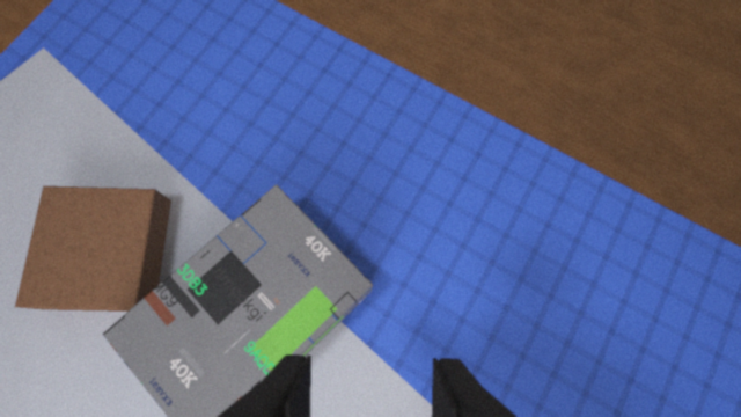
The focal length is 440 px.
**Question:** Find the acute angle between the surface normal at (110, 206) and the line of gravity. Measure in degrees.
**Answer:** 0

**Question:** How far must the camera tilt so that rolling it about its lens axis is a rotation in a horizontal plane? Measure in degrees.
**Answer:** 16

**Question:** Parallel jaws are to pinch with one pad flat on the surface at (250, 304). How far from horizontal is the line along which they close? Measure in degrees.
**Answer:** 90

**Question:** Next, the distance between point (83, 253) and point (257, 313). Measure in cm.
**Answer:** 12

